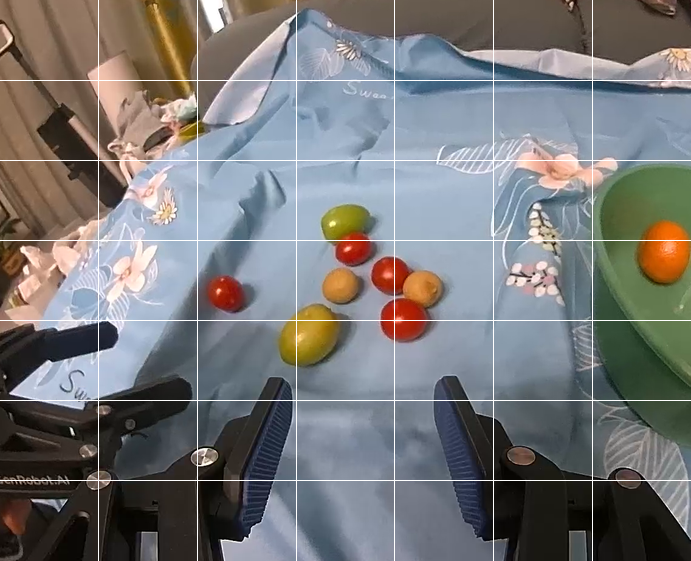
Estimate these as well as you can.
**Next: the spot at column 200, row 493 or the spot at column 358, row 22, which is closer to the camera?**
the spot at column 200, row 493

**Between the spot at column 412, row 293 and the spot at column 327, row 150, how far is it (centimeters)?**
roughly 23.4 cm

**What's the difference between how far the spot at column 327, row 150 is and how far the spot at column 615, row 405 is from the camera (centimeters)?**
roughly 24.6 cm

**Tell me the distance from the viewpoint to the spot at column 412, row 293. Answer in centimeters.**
roughly 24.8 cm

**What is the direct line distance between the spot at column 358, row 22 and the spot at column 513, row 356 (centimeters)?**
roughly 58.4 cm

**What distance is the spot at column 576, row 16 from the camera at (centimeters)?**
roughly 41.4 cm

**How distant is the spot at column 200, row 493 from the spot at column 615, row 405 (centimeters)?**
roughly 21.1 cm

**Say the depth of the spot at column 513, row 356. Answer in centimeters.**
roughly 19.5 cm

